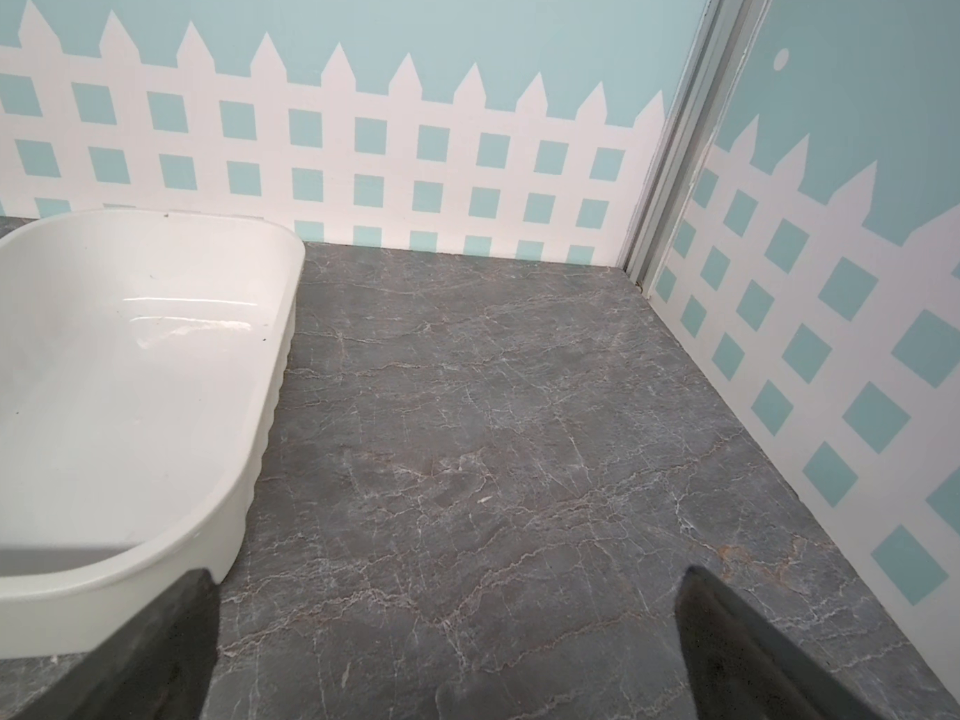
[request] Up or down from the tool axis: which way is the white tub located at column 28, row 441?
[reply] down
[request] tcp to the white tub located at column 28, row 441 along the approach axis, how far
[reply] 12.9cm
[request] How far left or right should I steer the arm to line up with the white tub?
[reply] 20.9cm to the left
